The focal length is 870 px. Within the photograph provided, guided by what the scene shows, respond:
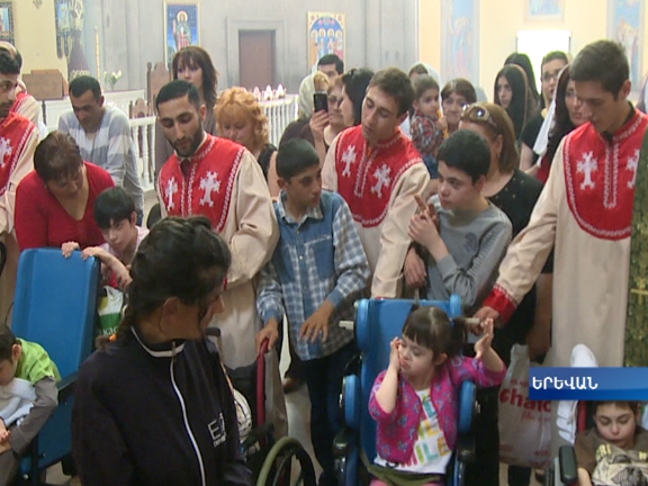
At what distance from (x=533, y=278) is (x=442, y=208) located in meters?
0.43

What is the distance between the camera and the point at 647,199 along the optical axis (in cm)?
268

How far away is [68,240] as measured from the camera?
3415 millimetres

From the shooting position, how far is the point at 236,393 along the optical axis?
2.82 metres

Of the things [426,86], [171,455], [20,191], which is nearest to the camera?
[171,455]

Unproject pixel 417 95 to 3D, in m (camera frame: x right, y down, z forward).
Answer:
(0.50, -0.79, 4.65)

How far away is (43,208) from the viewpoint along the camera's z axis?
11.2 feet

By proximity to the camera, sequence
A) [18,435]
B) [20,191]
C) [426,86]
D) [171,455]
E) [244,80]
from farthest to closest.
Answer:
1. [244,80]
2. [426,86]
3. [20,191]
4. [18,435]
5. [171,455]

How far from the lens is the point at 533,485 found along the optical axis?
3.43 meters

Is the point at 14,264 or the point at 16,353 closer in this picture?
the point at 16,353

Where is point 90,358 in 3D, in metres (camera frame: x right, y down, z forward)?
(-0.47, 0.23, 1.76)

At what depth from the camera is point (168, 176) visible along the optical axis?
3.34 m

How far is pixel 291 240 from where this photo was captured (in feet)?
10.5

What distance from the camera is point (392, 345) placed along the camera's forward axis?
2667 mm

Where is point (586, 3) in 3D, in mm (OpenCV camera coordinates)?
(3155, -2871, 10360)

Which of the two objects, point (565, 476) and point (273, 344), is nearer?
point (565, 476)

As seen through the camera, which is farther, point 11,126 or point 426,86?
point 426,86

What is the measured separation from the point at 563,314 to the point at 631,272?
1.01ft

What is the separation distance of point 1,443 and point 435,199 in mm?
1700

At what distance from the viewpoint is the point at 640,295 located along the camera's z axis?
2753 mm

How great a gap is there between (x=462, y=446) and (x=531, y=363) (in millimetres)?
785

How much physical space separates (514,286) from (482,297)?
171mm

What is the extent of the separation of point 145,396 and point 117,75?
35.7 ft
